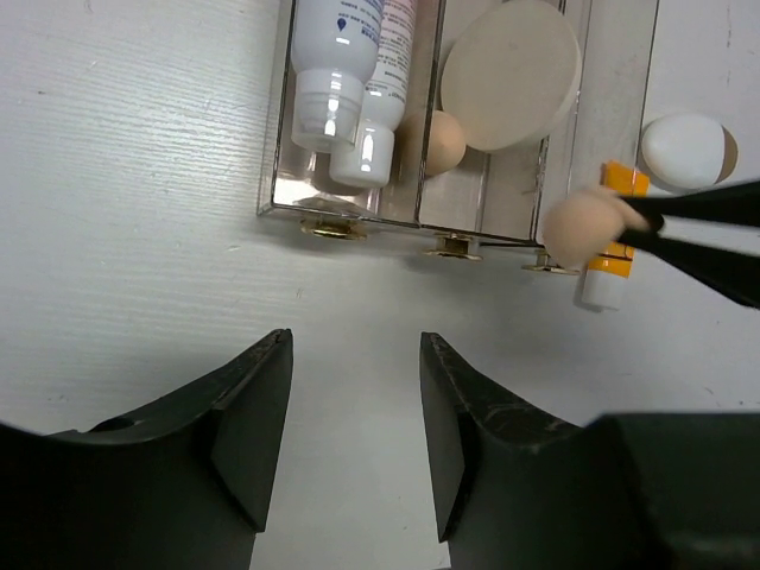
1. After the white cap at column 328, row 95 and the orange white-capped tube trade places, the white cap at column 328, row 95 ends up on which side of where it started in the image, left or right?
Right
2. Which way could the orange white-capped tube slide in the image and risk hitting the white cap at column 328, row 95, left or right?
Left
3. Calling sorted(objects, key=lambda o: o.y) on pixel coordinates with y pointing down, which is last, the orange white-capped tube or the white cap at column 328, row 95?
The orange white-capped tube
